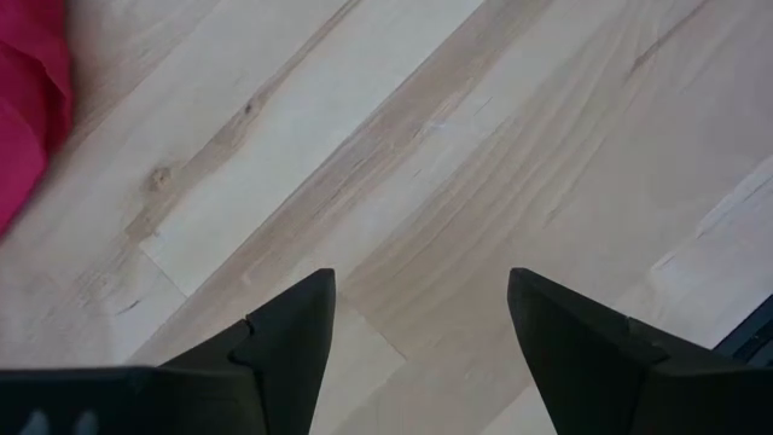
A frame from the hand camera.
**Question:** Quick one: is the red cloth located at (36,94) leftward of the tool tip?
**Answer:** yes

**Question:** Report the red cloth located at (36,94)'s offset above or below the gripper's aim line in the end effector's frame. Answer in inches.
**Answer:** up: 1.9 inches

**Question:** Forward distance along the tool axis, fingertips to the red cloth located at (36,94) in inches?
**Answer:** 3.4 inches

